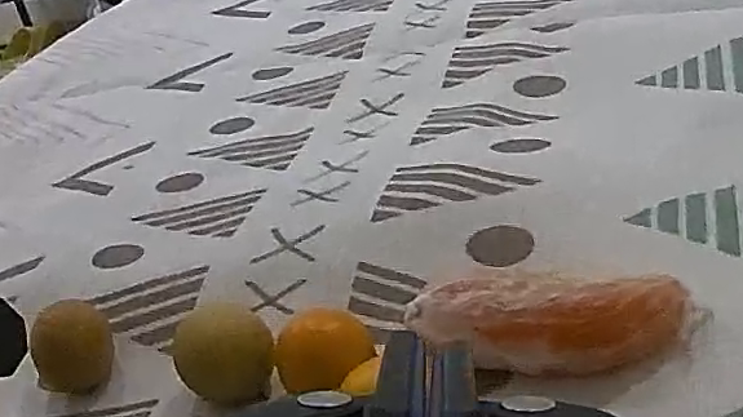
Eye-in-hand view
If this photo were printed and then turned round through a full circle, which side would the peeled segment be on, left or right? right
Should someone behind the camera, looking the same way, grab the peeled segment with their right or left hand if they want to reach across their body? left
